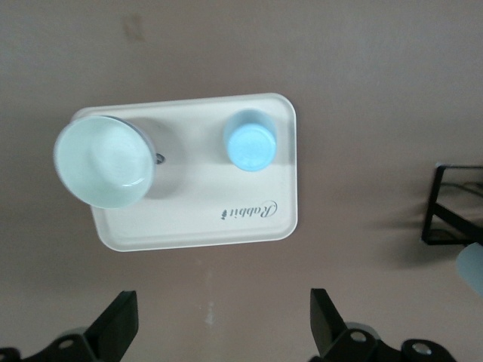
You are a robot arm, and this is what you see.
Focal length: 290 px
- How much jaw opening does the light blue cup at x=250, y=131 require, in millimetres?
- That'd be about 59 mm.
